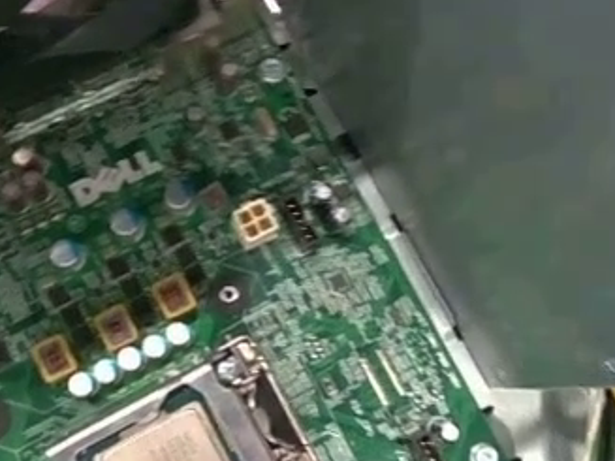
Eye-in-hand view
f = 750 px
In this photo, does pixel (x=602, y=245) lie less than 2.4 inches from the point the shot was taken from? No.
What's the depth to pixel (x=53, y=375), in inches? About 7.8 inches from the camera.
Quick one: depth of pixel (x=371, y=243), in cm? Looks like 22.6 centimetres.
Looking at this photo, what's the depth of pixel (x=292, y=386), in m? 0.214 metres from the camera.
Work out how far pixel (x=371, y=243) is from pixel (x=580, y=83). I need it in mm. Approximately 107 millimetres.
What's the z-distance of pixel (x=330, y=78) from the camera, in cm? The camera is 23.4 centimetres from pixel (x=330, y=78).
